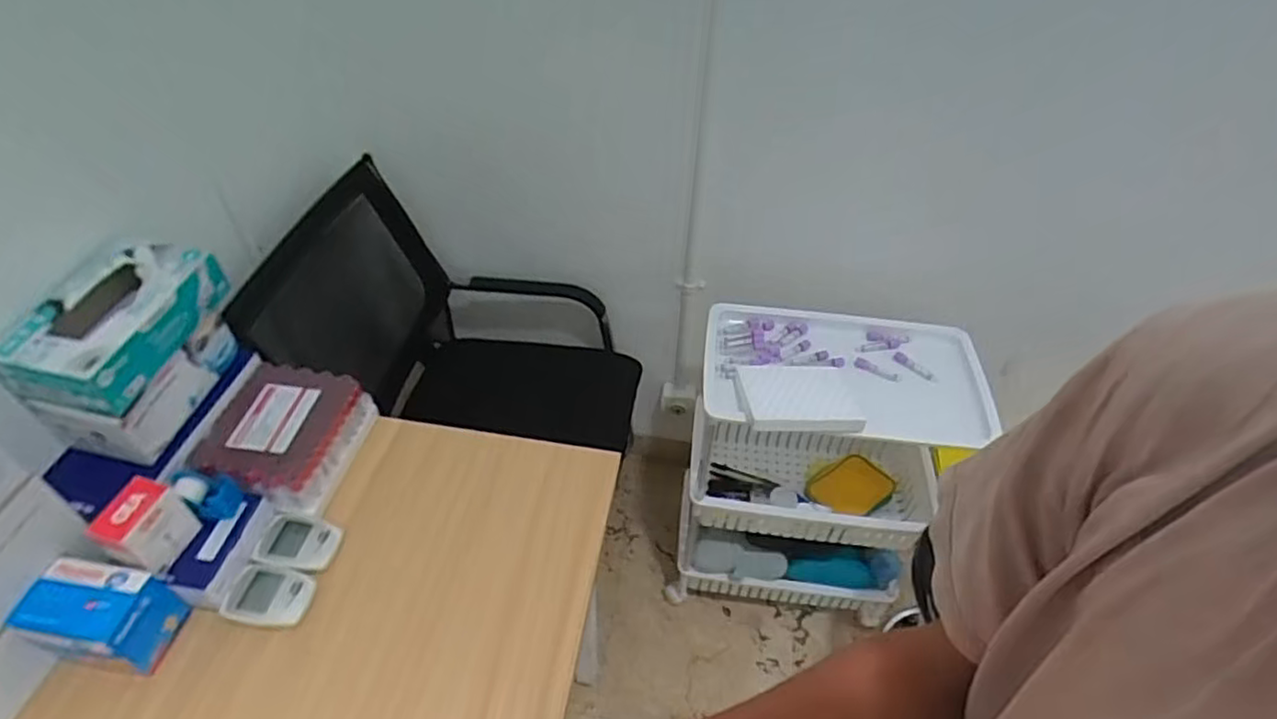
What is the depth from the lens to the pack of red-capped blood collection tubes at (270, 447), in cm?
81.0
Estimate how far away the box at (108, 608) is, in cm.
65.4
